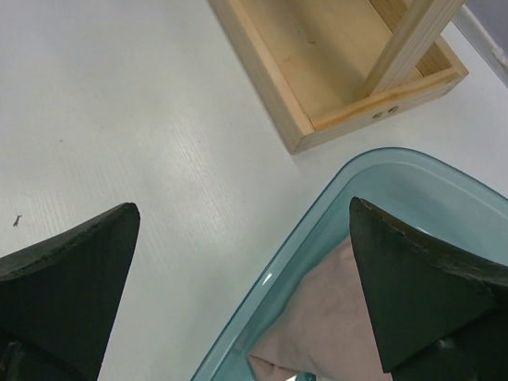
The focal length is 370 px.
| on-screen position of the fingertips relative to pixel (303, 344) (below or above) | above |
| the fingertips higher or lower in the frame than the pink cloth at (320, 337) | higher |
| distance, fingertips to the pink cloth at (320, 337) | 21.1 cm |
